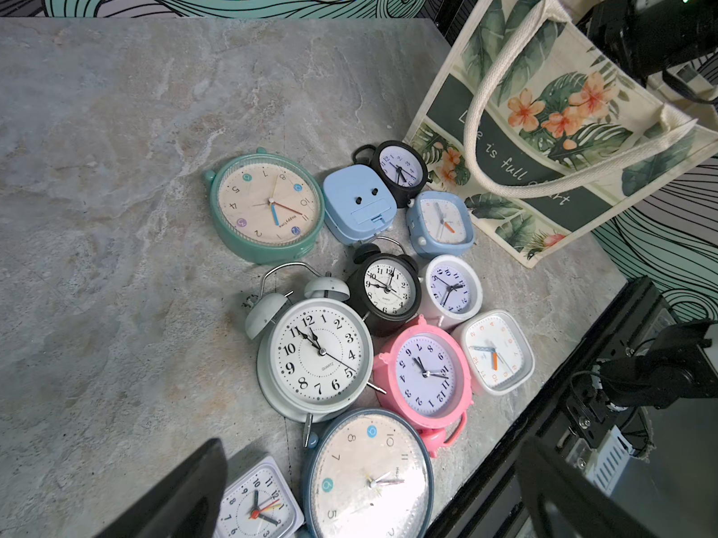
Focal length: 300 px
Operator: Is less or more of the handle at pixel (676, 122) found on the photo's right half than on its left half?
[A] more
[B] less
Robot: [A]
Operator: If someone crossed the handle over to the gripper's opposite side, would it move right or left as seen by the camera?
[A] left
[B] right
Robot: [A]
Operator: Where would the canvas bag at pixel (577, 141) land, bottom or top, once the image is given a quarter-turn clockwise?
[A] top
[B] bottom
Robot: [B]
